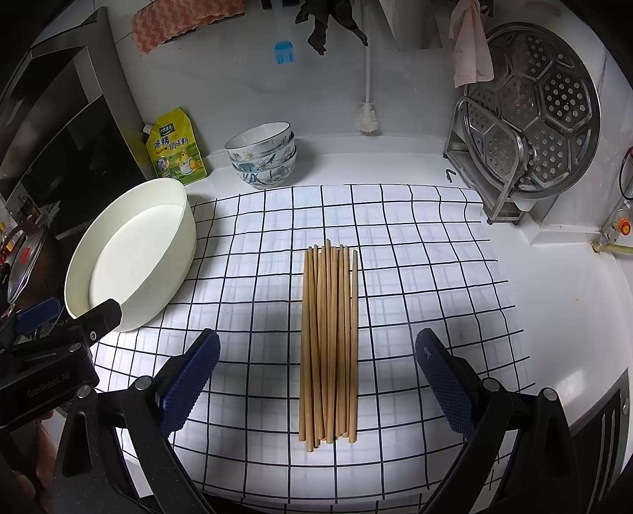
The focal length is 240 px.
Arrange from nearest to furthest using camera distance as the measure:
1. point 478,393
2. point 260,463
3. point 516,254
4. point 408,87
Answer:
point 478,393, point 260,463, point 516,254, point 408,87

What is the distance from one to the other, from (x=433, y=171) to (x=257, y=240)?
36.9 centimetres

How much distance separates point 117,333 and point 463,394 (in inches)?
17.12

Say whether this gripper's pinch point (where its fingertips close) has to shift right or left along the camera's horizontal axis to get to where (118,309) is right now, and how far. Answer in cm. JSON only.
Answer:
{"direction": "left", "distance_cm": 13.2}

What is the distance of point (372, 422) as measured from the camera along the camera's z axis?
21.3 cm

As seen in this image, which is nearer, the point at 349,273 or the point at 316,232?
the point at 349,273

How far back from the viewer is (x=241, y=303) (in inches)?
11.87

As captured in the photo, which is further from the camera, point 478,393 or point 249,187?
point 249,187

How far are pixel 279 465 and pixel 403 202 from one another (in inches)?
15.46

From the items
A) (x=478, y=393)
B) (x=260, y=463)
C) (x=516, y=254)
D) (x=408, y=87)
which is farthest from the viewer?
(x=408, y=87)

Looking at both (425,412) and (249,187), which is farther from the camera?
(249,187)

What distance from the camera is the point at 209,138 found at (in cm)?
43.4

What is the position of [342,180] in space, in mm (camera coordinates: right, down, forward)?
(44, -164, 424)

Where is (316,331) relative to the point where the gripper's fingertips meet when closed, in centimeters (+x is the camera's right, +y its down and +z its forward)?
(-0.3, 3.4, 14.3)

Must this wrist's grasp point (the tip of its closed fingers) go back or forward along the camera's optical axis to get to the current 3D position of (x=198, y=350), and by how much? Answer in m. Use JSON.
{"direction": "back", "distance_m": 0.041}

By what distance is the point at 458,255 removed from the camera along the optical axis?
311 mm

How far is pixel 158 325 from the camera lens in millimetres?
289

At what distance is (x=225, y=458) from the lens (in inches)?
7.61

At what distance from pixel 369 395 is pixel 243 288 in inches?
8.09

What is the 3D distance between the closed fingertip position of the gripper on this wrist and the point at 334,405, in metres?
0.142

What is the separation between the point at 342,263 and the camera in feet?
1.047

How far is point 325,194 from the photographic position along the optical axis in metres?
0.371

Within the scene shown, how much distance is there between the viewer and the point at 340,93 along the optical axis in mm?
373

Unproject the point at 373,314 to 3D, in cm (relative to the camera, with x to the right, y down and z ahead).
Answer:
(6.6, 5.3, 28.1)

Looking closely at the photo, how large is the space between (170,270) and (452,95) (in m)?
0.596

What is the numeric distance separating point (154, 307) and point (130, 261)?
13.8 centimetres

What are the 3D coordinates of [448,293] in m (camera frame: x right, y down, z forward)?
(0.169, 0.030, 0.284)
